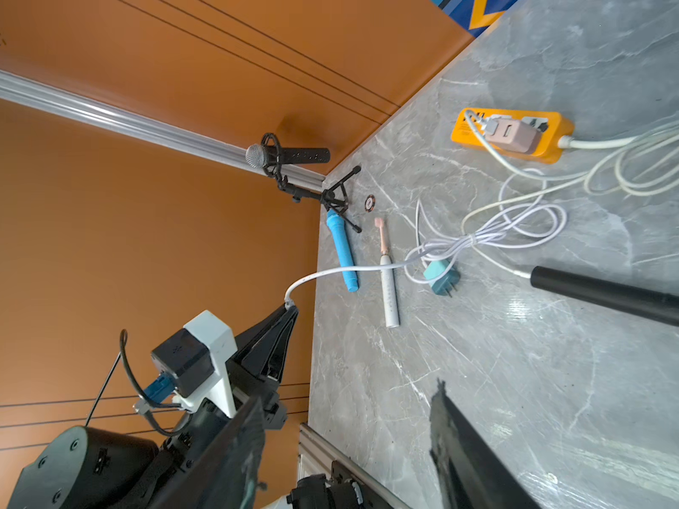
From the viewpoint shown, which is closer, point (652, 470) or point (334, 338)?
point (652, 470)

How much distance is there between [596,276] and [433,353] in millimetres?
245

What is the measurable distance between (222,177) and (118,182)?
24.8 cm

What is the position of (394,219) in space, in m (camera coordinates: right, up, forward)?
(0.118, 0.070, 0.599)

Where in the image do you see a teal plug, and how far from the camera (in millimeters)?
[441,275], 442 millimeters

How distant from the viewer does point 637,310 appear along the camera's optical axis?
0.250 m

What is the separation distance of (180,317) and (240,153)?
0.470 meters

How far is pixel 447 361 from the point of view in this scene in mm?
440

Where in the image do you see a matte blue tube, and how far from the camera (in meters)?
[343,250], 0.724 meters

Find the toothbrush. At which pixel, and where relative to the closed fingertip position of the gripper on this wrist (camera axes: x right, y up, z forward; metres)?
(391,286), offset (0.098, -0.010, 0.465)

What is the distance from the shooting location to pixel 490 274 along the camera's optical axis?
1.295ft

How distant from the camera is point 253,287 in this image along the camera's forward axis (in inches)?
34.06

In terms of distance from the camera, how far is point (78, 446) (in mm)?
204

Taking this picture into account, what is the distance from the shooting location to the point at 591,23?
323 millimetres

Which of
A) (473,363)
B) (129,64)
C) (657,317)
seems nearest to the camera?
(657,317)

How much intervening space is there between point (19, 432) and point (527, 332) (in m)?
0.935

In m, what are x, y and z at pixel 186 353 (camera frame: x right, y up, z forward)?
(-0.102, -0.062, 0.196)

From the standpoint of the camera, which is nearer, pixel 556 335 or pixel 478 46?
pixel 556 335

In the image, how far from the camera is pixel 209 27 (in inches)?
20.23

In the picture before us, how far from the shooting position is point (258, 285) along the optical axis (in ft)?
2.857
